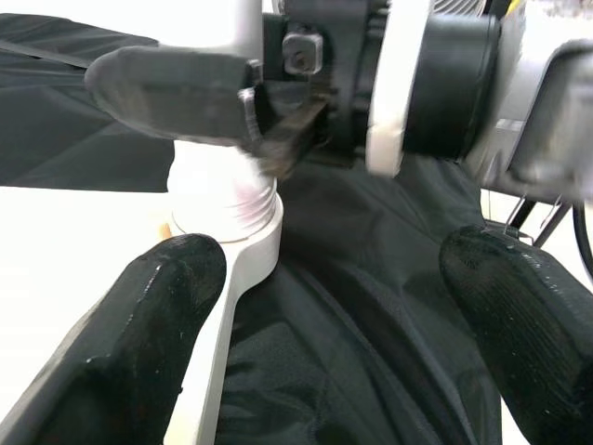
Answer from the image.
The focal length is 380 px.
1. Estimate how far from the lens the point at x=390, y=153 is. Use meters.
That's 0.106 meters.
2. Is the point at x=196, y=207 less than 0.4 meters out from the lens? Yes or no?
Yes.
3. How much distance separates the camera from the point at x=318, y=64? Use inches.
About 4.1 inches.
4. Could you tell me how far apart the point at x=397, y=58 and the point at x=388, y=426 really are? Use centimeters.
roughly 15.7 centimeters
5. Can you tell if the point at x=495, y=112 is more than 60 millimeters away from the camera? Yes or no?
Yes.
